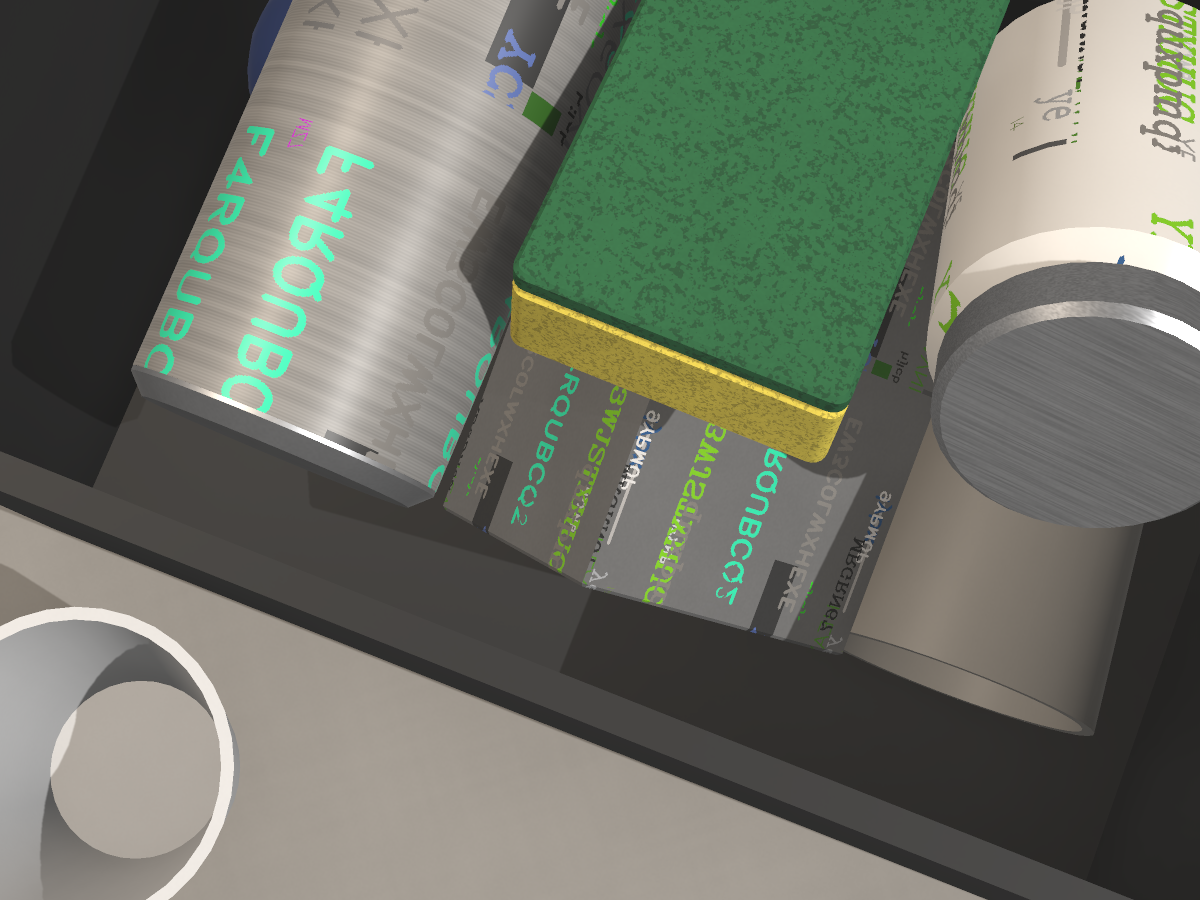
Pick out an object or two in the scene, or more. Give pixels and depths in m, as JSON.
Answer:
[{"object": "jar", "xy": [1076, 268], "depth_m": 0.371}]

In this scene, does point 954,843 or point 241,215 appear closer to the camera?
point 954,843

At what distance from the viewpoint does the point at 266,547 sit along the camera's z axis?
21.45 inches

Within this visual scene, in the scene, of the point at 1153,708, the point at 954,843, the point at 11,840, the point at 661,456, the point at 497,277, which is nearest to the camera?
the point at 954,843

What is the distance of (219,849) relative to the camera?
1.756ft

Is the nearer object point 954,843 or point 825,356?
point 954,843

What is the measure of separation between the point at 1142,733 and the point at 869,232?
0.216 meters

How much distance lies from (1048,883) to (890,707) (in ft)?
0.721

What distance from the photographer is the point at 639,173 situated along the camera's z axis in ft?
1.244

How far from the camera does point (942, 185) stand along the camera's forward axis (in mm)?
464

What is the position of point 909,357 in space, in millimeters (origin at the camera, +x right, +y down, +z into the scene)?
(73, -22, 471)

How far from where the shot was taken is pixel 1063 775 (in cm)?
53.7

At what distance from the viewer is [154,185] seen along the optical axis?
1.641 ft

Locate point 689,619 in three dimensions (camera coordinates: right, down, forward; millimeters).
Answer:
(24, 46, 543)

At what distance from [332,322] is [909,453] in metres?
0.163

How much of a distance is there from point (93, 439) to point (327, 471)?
0.525ft

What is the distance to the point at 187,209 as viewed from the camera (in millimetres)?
535

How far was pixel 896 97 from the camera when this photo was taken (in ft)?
1.277
